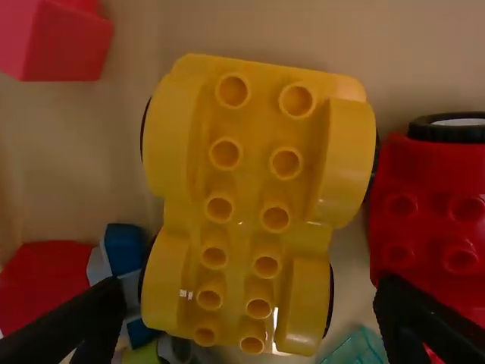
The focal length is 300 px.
- If this photo were flipped left-to-right, would the yellow assembly appear to the left or right of the red block at x=53, y=39?
A) left
B) right
- A)
- To guard the translucent teal block at x=362, y=348 against a sideways collision with the yellow assembly, on which side of the translucent teal block at x=362, y=348 should a bumper go, right or left?
A) left
B) right
- A)
- If the gripper pushed the red block at x=53, y=39 sideways away from itself, which way would the red block at x=53, y=39 slide, left or right, from the camera's view?
A) left
B) right
- A)
- If a laser dot intended for the dark blue block at x=123, y=238 fell on the translucent teal block at x=362, y=348, would the dot be off to the left or right of where it should be?
A) right
B) left
- A)
- Would the translucent teal block at x=362, y=348 need a longer hook than the yellow assembly to pull it in to the camera?
A) no
B) yes
- B)
- Scanning this photo from bottom to top, which of the translucent teal block at x=362, y=348 or the yellow assembly do you reach last?
A) the yellow assembly
B) the translucent teal block
- A)
